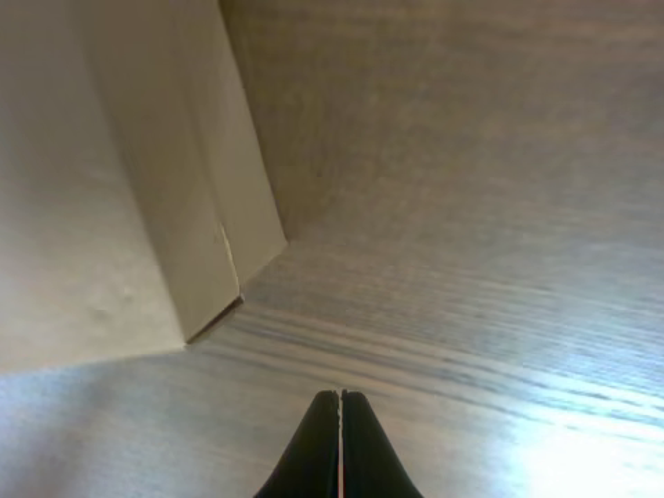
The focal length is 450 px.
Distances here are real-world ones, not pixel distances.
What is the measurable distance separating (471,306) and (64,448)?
11.10 inches

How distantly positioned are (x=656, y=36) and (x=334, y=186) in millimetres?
142

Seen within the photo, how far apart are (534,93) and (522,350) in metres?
0.119

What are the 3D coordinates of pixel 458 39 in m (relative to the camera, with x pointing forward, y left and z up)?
(0.184, -0.053, 0.087)

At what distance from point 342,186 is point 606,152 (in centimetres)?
11.4

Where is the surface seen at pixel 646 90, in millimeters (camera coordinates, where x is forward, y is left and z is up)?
(175, -126, 63)

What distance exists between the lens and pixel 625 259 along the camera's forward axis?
194mm

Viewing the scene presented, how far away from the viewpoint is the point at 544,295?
0.675 feet

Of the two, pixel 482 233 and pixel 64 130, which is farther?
pixel 482 233

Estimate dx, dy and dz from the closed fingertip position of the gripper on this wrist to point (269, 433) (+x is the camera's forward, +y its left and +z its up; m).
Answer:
(0.167, 0.038, -0.073)

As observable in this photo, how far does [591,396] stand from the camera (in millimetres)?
214

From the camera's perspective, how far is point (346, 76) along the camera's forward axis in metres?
0.198

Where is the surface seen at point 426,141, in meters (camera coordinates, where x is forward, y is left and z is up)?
(0.198, -0.042, 0.048)

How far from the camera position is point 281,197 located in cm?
22.0

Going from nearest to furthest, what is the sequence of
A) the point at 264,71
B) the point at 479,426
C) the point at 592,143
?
1. the point at 592,143
2. the point at 264,71
3. the point at 479,426

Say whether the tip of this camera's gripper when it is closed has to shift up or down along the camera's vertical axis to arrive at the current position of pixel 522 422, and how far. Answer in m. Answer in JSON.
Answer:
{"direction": "down", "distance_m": 0.054}

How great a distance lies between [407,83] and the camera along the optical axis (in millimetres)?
193

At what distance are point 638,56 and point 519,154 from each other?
0.185 ft

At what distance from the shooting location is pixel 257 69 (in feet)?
0.674

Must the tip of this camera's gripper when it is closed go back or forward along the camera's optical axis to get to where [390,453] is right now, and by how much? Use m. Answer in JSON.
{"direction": "back", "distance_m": 0.029}

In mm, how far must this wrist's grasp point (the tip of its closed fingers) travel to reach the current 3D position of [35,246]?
102

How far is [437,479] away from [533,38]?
8.83 inches

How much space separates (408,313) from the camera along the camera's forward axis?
0.222 metres

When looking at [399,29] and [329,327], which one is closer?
[399,29]

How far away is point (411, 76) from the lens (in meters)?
0.192

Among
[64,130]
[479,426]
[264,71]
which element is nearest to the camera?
[64,130]

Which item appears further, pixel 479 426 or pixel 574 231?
pixel 479 426
